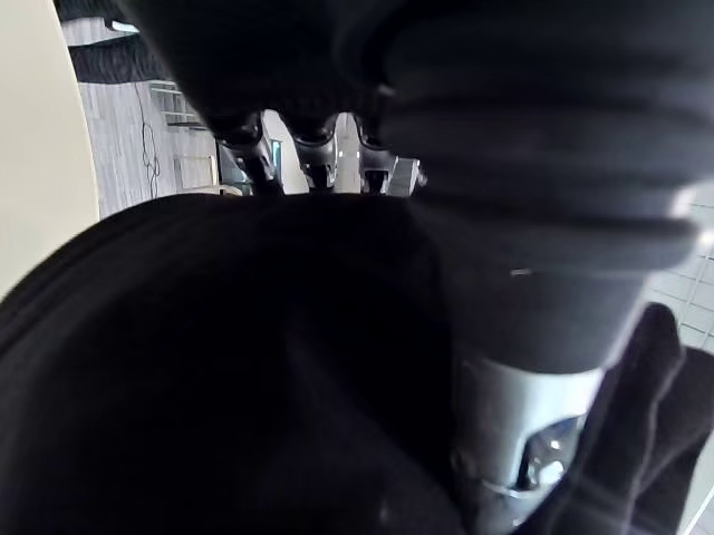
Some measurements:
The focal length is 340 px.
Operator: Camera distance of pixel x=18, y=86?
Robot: 307mm
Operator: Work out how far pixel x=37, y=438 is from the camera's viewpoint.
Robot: 85mm
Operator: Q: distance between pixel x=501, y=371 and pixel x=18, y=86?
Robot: 468mm
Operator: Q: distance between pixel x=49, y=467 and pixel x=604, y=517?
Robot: 135mm
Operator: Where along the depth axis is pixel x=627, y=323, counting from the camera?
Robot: 67mm
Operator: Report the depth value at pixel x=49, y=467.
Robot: 81mm
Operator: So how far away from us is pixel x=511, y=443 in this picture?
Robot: 78mm
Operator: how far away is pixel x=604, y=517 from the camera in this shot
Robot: 82mm
